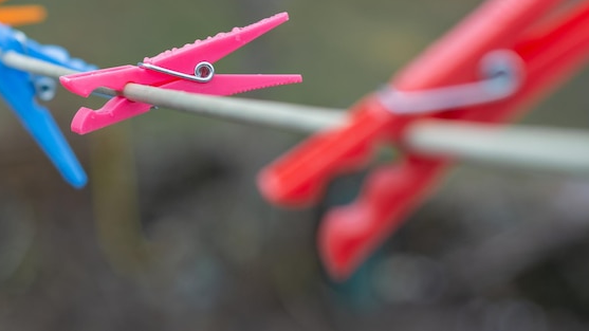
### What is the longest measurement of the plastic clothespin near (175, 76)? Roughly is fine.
That's around 0.07m.

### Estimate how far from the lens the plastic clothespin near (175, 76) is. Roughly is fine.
Maybe 0.32m.

